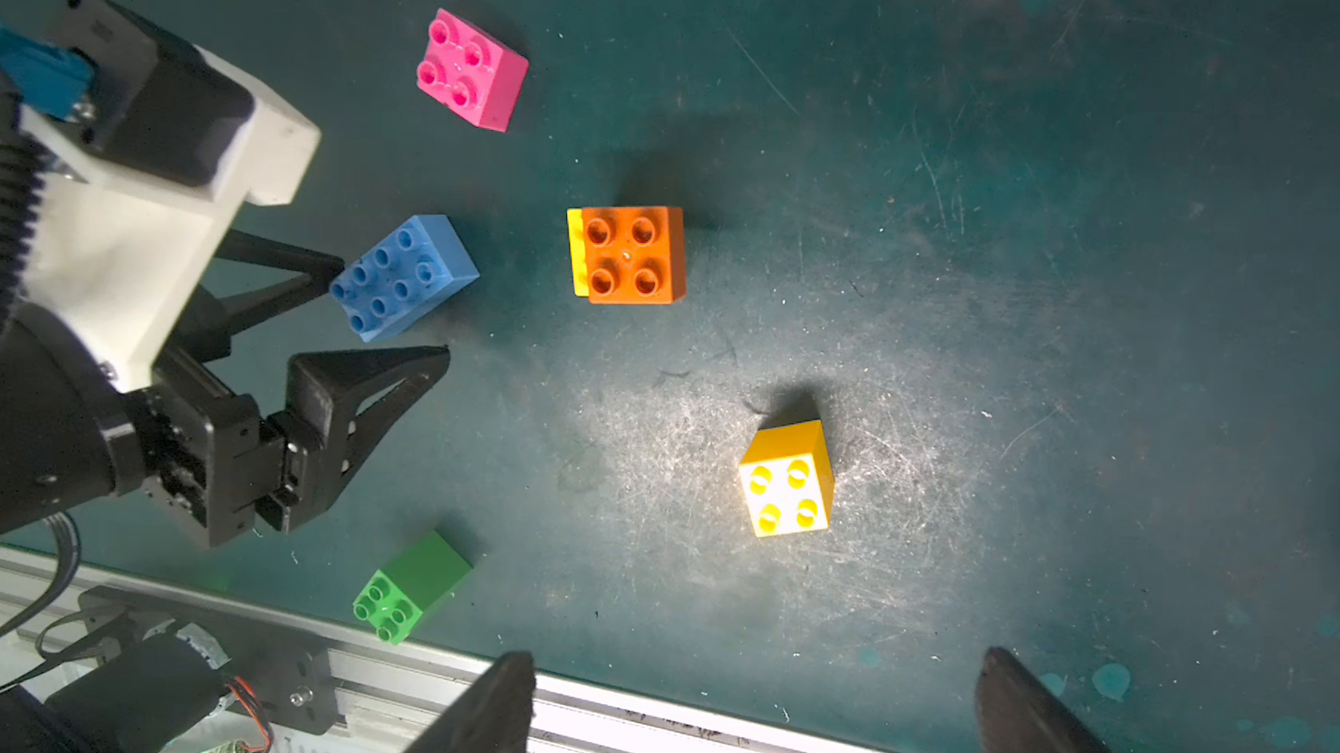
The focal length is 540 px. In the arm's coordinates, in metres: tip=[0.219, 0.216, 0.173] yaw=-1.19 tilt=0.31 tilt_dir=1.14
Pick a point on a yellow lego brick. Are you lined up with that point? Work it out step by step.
Yellow lego brick: at (784, 466)
Spot straight below the gripper: (819, 410)
Offset right in the picture ≈ -0.010 m
Offset up in the picture ≈ -0.012 m
Picture right, in the arm's axes = (cos(yaw), sin(yaw)) = (cos(-1.19), sin(-1.19)) = (0.372, -0.928)
Picture up, in the arm's axes = (-sin(yaw), cos(yaw)) = (0.928, 0.372)
Move = offset right × picture right + offset up × picture up = -0.010 × (0.372, -0.928) + (-0.012) × (0.928, 0.372) = (-0.015, 0.005) m
Goal = tip + move = (0.219, 0.216) + (-0.015, 0.005) = (0.204, 0.221) m
Distance to move = √((-0.015)² + 0.005²) = 0.016 m
Lined up (within 0.02 m)? 0.016 < 0.02, so yes
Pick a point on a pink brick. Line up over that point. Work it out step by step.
Pink brick: at (469, 67)
Spot straight below the gripper: (819, 410)
Offset right in the picture ≈ -0.148 m
Offset up in the picture ≈ 0.136 m
Picture right, in the arm's axes = (cos(yaw), sin(yaw)) = (cos(-1.19), sin(-1.19)) = (0.372, -0.928)
Picture up, in the arm's axes = (-sin(yaw), cos(yaw)) = (0.928, 0.372)
Move = offset right × picture right + offset up × picture up = -0.148 × (0.372, -0.928) + 0.136 × (0.928, 0.372) = (0.071, 0.188) m
Goal = tip + move = (0.219, 0.216) + (0.071, 0.188) = (0.290, 0.404) m
Distance to move = √(0.071² + 0.188²) = 0.201 m
Lined up already (within 0.02 m)? 0.201 ≥ 0.02, so no
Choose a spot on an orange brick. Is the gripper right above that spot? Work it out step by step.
Orange brick: at (635, 237)
Spot straight below the gripper: (819, 410)
Offset right in the picture ≈ -0.062 m
Offset up in the picture ≈ 0.072 m
Picture right, in the arm's axes = (cos(yaw), sin(yaw)) = (cos(-1.19), sin(-1.19)) = (0.372, -0.928)
Picture up, in the arm's axes = (-sin(yaw), cos(yaw)) = (0.928, 0.372)
Move = offset right × picture right + offset up × picture up = -0.062 × (0.372, -0.928) + 0.072 × (0.928, 0.372) = (0.044, 0.084) m
Goal = tip + move = (0.219, 0.216) + (0.044, 0.084) = (0.263, 0.300) m
Distance to move = √(0.044² + 0.084²) = 0.095 m
Lined up (within 0.02 m)? 0.095 ≥ 0.02, so no
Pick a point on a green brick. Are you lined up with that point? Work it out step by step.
Green brick: at (411, 583)
Spot straight below the gripper: (819, 410)
Offset right in the picture ≈ -0.213 m
Offset up in the picture ≈ -0.098 m
Picture right, in the arm's axes = (cos(yaw), sin(yaw)) = (cos(-1.19), sin(-1.19)) = (0.372, -0.928)
Picture up, in the arm's axes = (-sin(yaw), cos(yaw)) = (0.928, 0.372)
Move = offset right × picture right + offset up × picture up = -0.213 × (0.372, -0.928) + (-0.098) × (0.928, 0.372) = (-0.170, 0.161) m
Goal = tip + move = (0.219, 0.216) + (-0.170, 0.161) = (0.049, 0.377) m
Distance to move = √((-0.170)² + 0.161²) = 0.234 m
Lined up (within 0.02 m)? 0.234 ≥ 0.02, so no
